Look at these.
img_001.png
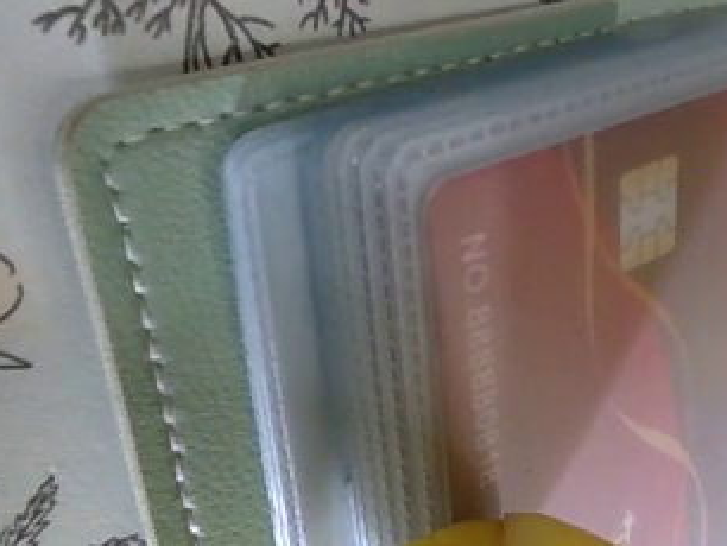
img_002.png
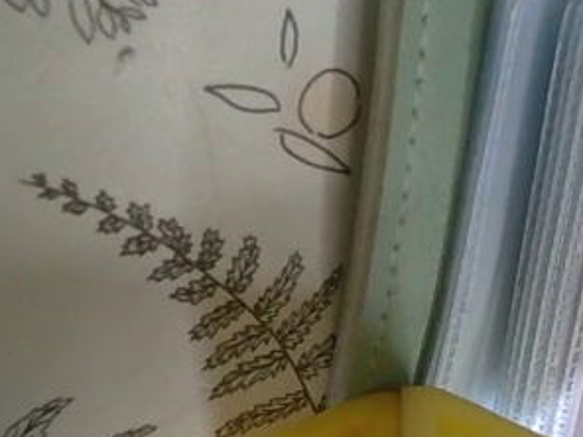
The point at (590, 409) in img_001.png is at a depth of 3.8 inches.
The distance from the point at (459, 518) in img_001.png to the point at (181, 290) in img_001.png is 1.4 inches.
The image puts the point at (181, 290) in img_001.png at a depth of 3.2 inches.
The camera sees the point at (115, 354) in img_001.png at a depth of 3.2 inches.
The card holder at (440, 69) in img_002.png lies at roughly 3.0 inches from the camera.
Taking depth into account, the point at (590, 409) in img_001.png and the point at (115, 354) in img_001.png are 1.9 inches apart.
